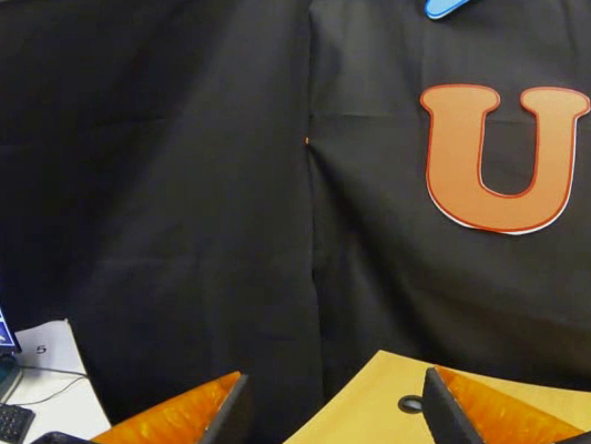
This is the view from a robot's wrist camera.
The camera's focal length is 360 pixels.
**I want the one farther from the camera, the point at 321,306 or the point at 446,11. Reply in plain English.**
The point at 321,306 is deeper.

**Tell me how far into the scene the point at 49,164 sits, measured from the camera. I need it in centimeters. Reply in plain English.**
Looks like 57.0 cm.

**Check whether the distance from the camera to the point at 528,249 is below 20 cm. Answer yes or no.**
No.

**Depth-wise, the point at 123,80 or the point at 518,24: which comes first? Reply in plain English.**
Pretty sure it's the point at 518,24.

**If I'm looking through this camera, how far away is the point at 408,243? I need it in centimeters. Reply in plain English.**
Estimated at 64.7 cm.

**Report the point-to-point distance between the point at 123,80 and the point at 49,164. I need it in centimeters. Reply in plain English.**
That's roughly 23.7 cm.

